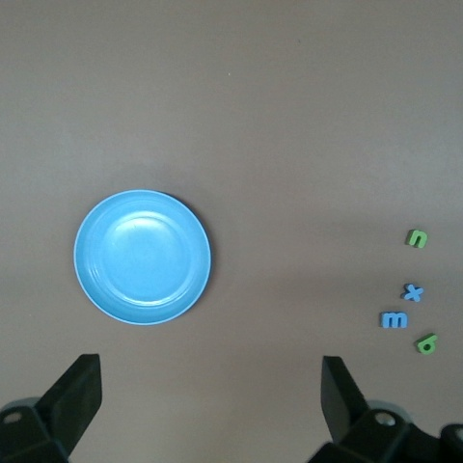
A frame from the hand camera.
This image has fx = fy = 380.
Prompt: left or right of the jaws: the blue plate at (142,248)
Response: left

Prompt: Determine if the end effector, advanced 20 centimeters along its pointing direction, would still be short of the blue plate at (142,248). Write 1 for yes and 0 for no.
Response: 1

